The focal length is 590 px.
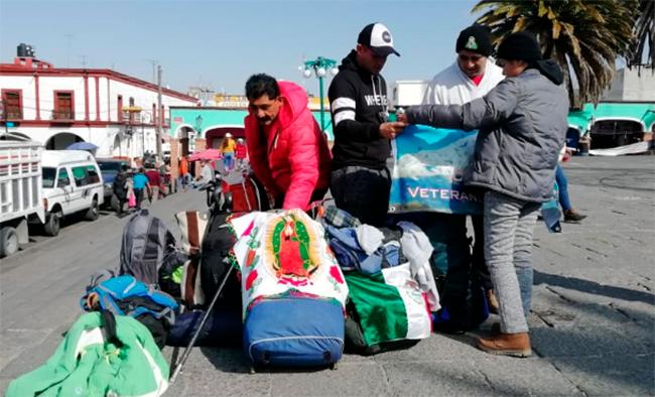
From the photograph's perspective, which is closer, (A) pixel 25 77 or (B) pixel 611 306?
(B) pixel 611 306

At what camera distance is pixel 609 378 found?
3.17 meters

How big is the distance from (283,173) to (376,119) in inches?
30.7

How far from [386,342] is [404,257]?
0.55m

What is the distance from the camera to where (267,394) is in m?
3.04

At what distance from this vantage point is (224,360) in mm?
3512

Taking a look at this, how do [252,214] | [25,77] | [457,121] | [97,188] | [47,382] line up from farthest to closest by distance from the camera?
[25,77] → [97,188] → [252,214] → [457,121] → [47,382]

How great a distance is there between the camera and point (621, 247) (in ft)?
22.6

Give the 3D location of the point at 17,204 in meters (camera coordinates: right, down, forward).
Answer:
(-6.91, 0.12, 13.11)

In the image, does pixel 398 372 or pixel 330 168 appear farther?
pixel 330 168

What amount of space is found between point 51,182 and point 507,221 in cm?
1598

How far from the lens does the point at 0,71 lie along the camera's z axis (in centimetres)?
5003

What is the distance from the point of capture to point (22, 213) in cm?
1325

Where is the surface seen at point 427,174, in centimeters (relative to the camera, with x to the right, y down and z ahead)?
(65, -15, 383)

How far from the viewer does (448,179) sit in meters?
3.79

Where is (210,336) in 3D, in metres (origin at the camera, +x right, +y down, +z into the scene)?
(-0.74, 0.87, 3.70)

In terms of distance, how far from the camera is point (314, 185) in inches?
161

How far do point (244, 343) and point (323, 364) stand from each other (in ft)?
1.49

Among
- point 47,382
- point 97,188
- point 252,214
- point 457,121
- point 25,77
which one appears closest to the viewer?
point 47,382

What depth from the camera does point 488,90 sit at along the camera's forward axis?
3.86 metres

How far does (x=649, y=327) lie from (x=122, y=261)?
3978 mm

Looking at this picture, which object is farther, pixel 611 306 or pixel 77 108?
pixel 77 108

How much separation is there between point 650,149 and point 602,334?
34621 millimetres
